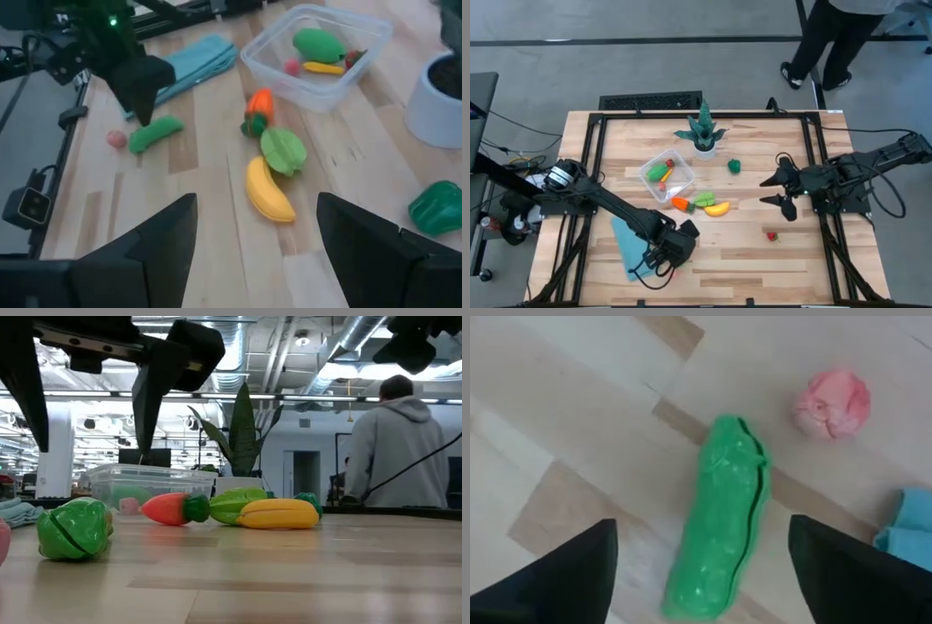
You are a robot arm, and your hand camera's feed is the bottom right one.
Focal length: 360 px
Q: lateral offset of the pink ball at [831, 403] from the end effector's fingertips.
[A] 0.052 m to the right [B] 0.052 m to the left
[A] 0.052 m to the right
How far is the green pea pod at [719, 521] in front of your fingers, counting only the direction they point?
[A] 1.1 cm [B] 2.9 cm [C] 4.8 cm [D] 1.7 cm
[B] 2.9 cm
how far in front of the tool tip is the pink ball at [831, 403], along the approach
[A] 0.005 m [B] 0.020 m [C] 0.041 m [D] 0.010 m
[C] 0.041 m
